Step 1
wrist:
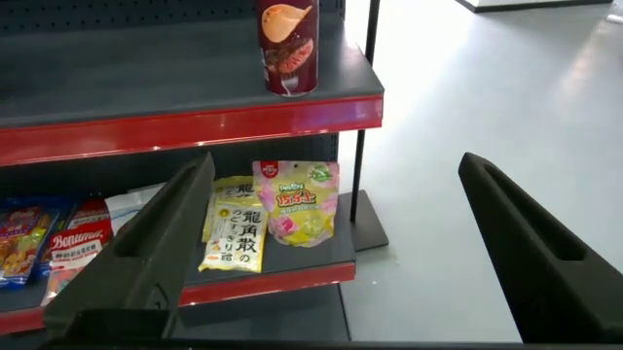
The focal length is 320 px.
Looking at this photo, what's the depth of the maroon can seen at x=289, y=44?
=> I'd estimate 13.4 in.
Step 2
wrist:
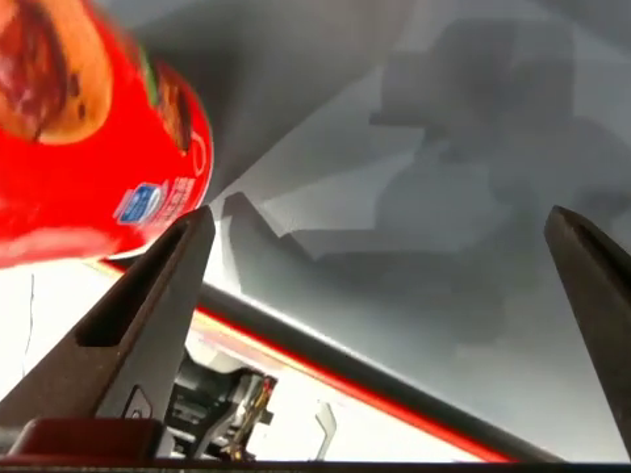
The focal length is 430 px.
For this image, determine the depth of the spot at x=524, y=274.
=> 5.8 in, roughly.
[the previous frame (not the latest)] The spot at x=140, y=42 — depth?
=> The spot at x=140, y=42 sits about 20.6 in away.
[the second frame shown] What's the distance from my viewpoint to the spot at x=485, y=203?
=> Its depth is about 5.7 in.
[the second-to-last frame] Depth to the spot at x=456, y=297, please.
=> Roughly 47.9 in.
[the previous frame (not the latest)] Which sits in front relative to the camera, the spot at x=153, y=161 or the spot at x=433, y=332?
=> The spot at x=153, y=161 is closer.
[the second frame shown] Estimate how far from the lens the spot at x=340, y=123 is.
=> The camera is 5.7 in from the spot at x=340, y=123.
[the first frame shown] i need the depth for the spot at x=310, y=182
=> Estimated at 25.4 in.
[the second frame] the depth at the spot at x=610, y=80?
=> 5.7 in.
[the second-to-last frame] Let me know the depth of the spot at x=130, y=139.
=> It's roughly 14.6 in from the lens.
